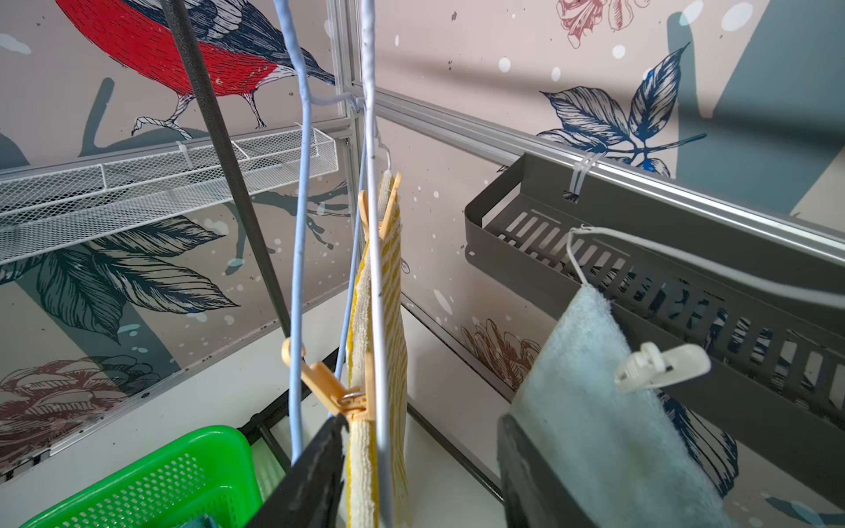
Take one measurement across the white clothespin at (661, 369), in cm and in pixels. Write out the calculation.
True span ≈ 2.0 cm
Edges: (657, 346), (665, 386)
Span in pixels = √((665 - 657)² + (386 - 346)²) = 41 px
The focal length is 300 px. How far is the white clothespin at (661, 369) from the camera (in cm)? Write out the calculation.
Depth = focal length × true span / span in pixels = 300 × 2.0 / 41 = 14.6 cm
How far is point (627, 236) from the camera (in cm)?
29.8
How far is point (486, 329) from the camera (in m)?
0.601
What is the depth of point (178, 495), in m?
0.405
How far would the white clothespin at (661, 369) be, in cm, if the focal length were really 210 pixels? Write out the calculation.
Depth = focal length × true span / span in pixels = 210 × 2.0 / 41 = 10.2 cm
